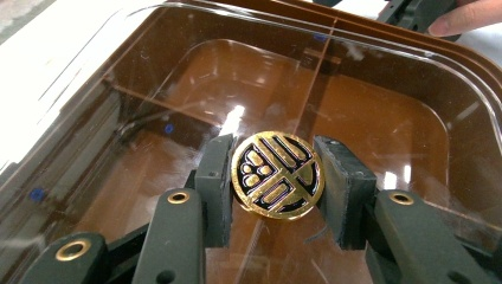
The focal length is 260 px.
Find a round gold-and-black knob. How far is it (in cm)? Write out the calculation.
Position in the image: (278, 176)
Opposite edges: (278, 131), (278, 218)
Apparent size = 218 - 131 = 87 px
True size: about 3.1 cm
Depth = focal length * true size / apparent size = 260 * 3.1 / 87 = 9.3 cm
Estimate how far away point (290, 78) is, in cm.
23.6
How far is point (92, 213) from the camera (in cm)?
17.4
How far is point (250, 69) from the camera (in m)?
0.240
